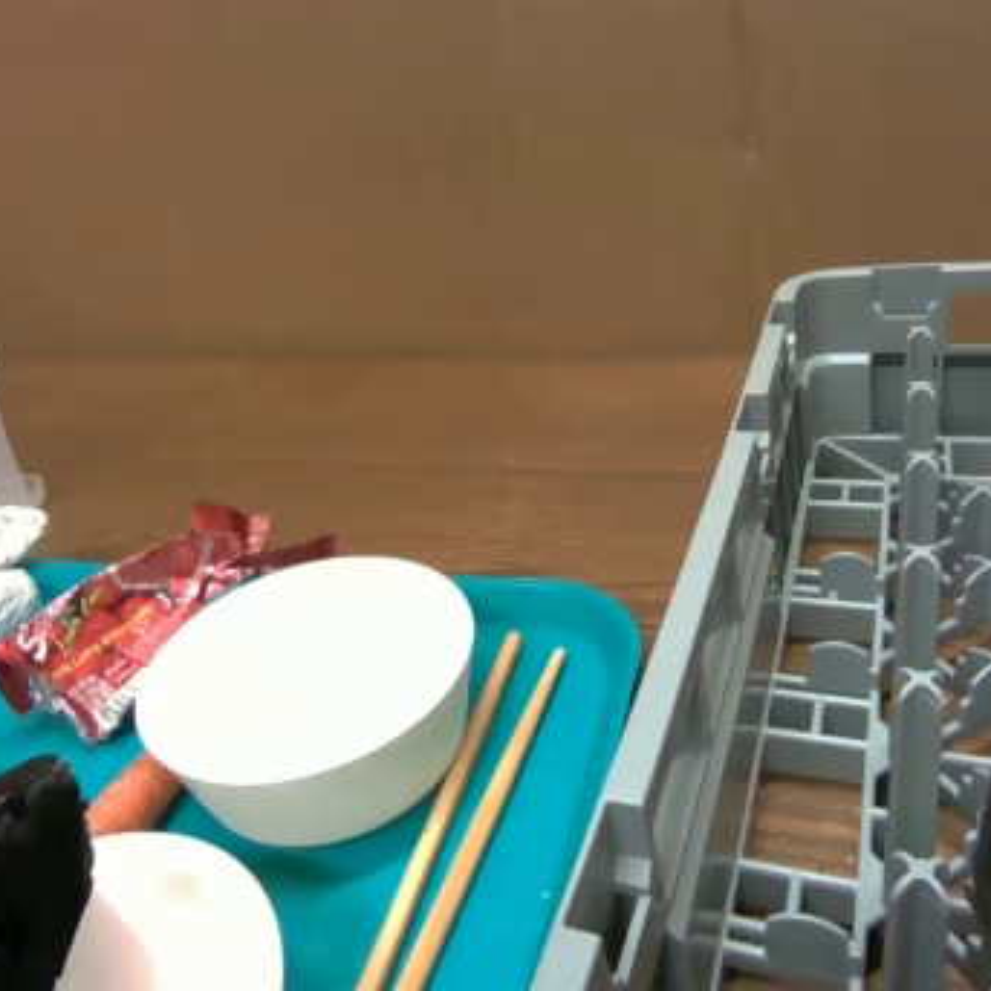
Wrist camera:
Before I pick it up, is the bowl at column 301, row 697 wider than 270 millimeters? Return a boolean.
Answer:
False
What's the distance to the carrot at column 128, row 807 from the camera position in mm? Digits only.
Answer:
319
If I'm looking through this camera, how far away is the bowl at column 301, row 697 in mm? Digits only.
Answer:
329
